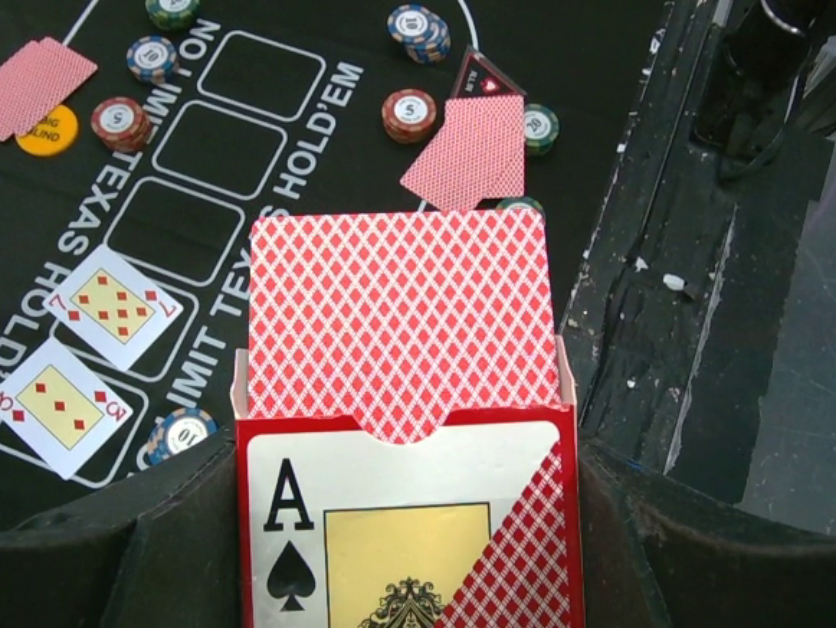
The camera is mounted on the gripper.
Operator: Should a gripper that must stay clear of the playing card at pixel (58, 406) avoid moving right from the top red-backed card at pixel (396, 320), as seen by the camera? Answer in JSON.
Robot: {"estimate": "no"}
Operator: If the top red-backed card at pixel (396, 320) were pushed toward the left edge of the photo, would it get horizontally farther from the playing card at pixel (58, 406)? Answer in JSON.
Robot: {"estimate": "no"}
